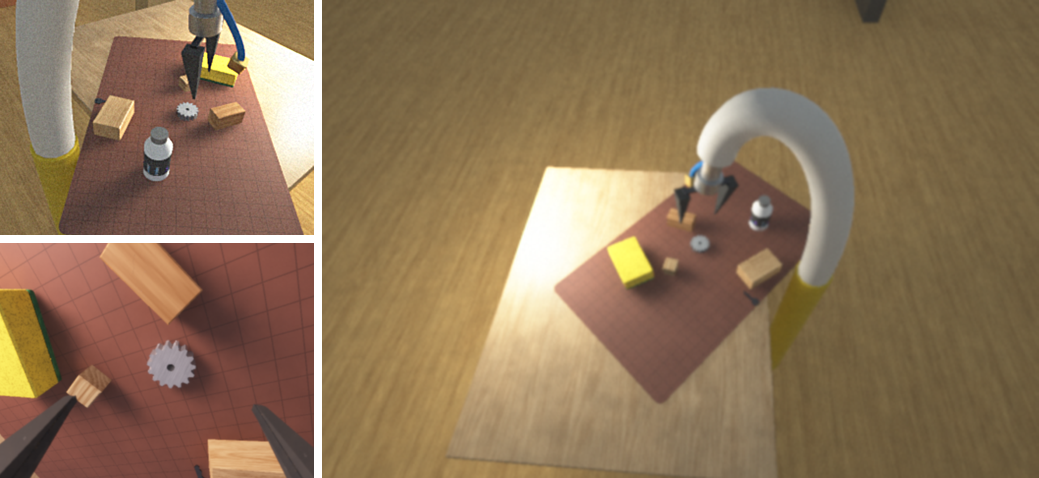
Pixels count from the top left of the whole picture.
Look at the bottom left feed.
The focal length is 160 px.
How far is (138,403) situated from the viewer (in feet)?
0.687

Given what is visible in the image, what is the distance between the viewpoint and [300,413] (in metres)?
0.173

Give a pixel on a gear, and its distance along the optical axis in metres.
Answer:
(171, 358), 0.156 metres

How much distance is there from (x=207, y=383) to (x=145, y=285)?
0.125 m

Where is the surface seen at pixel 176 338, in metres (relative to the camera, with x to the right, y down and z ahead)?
(0.021, -0.023, 0.162)

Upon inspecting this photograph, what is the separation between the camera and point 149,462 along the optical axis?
0.257 meters

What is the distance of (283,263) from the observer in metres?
0.118

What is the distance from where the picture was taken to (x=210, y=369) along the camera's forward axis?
0.170 metres

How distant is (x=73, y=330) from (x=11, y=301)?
0.058 metres

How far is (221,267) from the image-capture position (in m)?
0.127

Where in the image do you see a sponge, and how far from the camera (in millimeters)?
(5, 342), 154 millimeters

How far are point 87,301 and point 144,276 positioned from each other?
8.4 centimetres

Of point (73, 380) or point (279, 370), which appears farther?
point (73, 380)

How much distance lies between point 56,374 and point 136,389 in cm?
10.6

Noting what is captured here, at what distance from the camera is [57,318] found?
0.585 ft

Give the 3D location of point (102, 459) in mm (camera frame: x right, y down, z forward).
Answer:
(-91, 167, 277)

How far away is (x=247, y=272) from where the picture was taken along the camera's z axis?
126 mm

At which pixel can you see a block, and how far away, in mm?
[149,269], 107 mm
